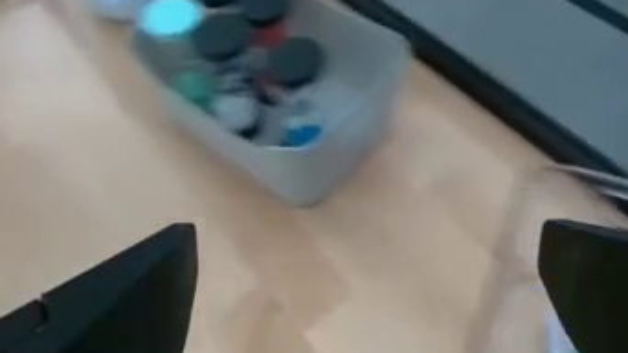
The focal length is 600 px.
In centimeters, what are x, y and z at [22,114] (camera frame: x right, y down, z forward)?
(-26.2, -5.6, 53.8)

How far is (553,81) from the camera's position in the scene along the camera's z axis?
1693 millimetres

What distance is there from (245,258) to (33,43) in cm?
33.7

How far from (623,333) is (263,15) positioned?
39.6cm

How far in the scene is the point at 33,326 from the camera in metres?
0.069

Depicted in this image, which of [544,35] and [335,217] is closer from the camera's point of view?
[335,217]

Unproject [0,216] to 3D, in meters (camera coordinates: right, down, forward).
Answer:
(-0.247, 0.031, 0.474)

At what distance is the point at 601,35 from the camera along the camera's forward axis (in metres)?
1.800

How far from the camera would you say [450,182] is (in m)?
0.472

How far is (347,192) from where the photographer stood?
471 millimetres

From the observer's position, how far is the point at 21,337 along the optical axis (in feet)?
0.217

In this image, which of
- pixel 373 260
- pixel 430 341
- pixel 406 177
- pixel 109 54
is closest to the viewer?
pixel 430 341

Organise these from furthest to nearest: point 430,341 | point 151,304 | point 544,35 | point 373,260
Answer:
point 544,35
point 373,260
point 430,341
point 151,304

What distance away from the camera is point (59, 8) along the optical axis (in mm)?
624

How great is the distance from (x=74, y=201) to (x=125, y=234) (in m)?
0.058

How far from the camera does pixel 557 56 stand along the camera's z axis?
5.757ft

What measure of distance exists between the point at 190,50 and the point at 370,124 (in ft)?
0.504

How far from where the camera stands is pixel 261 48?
44.7 cm

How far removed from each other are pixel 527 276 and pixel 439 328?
7.5cm

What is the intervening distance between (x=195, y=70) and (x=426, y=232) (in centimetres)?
22.6

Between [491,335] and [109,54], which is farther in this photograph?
[109,54]

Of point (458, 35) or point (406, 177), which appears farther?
point (458, 35)

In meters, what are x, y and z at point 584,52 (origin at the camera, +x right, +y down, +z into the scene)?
(0.814, -0.373, 1.760)
